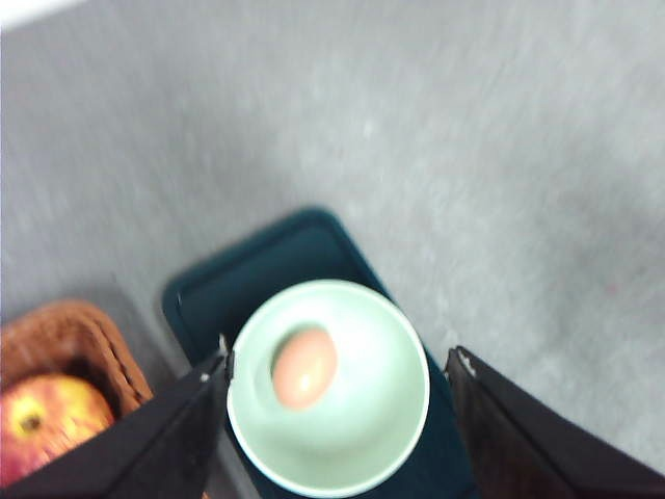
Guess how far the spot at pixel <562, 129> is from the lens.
492 mm

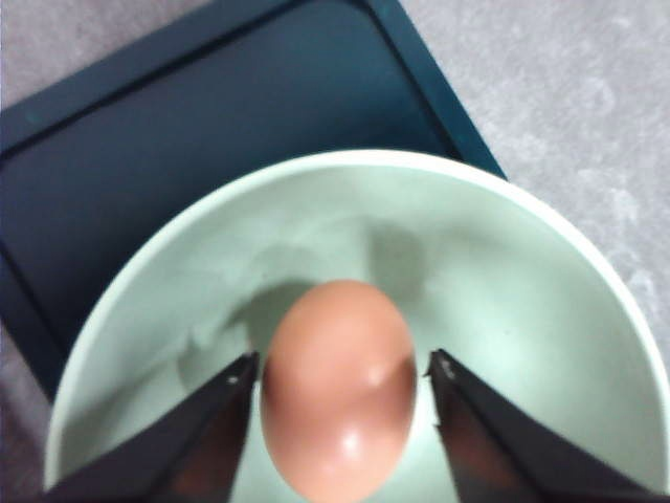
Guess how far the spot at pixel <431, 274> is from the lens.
146 mm

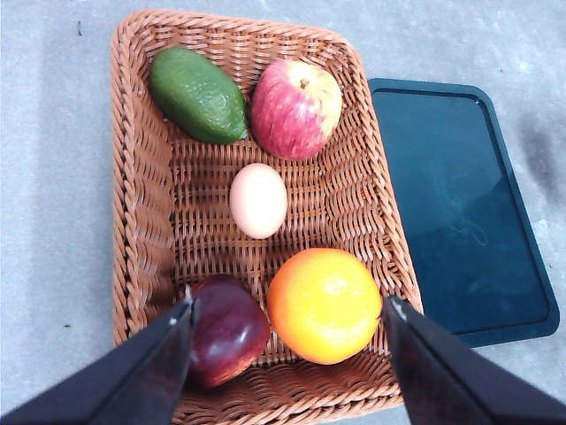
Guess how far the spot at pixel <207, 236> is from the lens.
312 mm

